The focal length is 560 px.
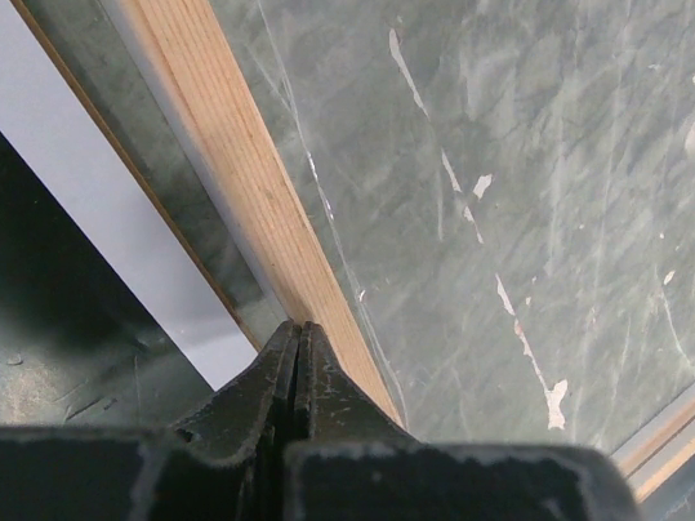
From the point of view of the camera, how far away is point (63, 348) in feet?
0.442

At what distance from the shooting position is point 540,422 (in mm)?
266

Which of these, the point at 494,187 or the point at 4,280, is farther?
the point at 494,187

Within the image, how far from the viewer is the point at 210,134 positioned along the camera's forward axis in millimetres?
122

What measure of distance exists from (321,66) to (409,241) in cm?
6.4

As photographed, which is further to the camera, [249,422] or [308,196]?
[308,196]

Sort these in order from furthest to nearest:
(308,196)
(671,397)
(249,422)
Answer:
(671,397)
(308,196)
(249,422)

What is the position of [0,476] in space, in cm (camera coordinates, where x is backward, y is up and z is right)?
(-3.1, -1.2, -2.0)

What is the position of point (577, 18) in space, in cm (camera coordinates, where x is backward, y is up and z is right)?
(-18.4, 7.9, 7.5)

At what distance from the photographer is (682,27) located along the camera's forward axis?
212 millimetres

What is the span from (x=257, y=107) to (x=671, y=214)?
0.208m

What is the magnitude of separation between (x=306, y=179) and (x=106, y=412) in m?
0.083

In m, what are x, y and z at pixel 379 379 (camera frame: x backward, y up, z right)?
(-0.195, -0.042, 0.011)

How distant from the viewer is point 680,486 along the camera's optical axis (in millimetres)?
372

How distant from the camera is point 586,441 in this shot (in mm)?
296

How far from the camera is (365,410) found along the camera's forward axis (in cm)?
8.7

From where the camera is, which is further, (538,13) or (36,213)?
(538,13)

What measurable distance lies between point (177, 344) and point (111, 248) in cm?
3.2

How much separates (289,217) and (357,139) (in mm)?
34

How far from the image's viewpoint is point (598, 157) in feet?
0.706

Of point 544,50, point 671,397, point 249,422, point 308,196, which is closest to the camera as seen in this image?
point 249,422

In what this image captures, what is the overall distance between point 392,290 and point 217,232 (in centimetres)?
7.0

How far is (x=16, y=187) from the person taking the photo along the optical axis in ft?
0.374
